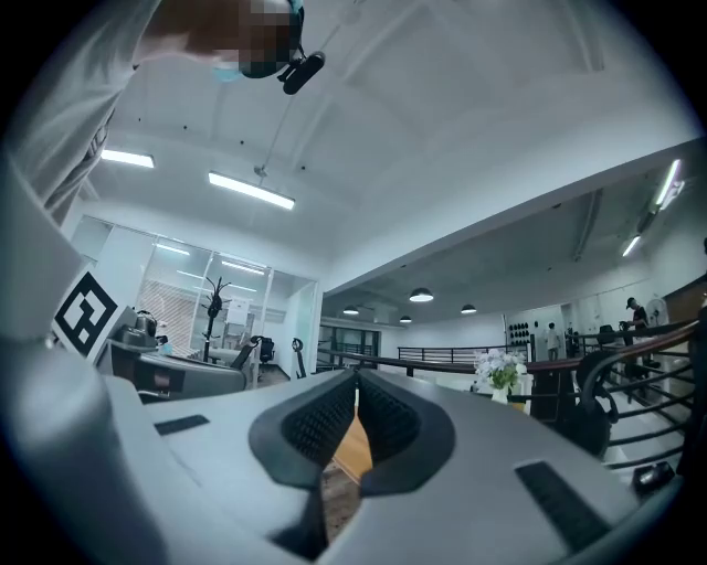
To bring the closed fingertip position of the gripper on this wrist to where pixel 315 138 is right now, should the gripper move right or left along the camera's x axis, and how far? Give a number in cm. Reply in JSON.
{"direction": "left", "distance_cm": 60.3}

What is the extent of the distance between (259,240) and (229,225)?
63.2 centimetres

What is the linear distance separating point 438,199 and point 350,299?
215.45 inches

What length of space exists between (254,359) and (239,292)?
1.138 meters

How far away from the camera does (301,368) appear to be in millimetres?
1988

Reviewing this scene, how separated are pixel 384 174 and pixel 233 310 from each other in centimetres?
331.6

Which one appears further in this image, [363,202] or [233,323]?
[363,202]

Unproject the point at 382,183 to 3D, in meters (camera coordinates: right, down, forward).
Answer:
(0.426, -1.726, 2.499)

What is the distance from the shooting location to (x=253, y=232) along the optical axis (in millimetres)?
2782

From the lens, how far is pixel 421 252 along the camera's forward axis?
1748 mm

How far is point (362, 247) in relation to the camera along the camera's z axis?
2636 millimetres

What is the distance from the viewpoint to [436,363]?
1295 mm

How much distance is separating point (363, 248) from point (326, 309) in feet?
13.348

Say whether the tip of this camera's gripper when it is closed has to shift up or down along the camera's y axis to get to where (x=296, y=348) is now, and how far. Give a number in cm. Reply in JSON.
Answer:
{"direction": "down", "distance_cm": 75.9}

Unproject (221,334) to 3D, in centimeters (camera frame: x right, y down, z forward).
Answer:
(-211.5, 74.9, 211.9)

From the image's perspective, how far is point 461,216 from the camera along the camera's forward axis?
52.65 inches

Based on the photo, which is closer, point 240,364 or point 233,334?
point 240,364

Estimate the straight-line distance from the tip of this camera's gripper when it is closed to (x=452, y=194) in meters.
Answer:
1.959

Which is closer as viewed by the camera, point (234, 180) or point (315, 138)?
point (234, 180)

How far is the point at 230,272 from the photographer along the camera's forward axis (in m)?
2.454

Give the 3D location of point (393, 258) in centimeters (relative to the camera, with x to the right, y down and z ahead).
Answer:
(44.6, -34.3, 198.1)

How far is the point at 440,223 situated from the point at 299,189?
2.503m

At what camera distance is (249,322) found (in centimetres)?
243.5

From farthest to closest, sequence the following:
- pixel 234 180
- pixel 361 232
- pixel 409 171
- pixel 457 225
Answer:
1. pixel 361 232
2. pixel 409 171
3. pixel 234 180
4. pixel 457 225

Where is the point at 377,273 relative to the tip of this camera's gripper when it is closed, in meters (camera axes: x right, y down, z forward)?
(0.294, -0.251, 2.255)

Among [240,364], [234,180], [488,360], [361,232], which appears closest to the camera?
[488,360]

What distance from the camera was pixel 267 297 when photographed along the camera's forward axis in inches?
107.99
